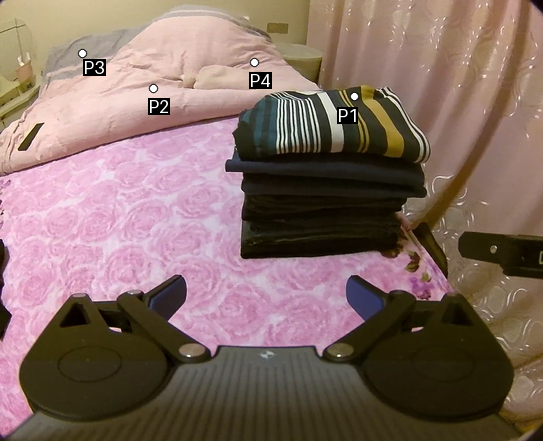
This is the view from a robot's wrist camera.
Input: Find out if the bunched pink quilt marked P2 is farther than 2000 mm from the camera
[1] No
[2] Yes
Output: [1] No
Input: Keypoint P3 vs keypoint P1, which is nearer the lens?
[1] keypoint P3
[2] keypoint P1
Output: [2] keypoint P1
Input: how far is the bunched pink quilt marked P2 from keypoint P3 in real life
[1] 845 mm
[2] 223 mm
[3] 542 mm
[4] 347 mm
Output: [1] 845 mm
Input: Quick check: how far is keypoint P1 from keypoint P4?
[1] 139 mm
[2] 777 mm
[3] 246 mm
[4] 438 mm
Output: [2] 777 mm
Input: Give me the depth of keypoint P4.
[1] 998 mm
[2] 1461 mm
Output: [1] 998 mm
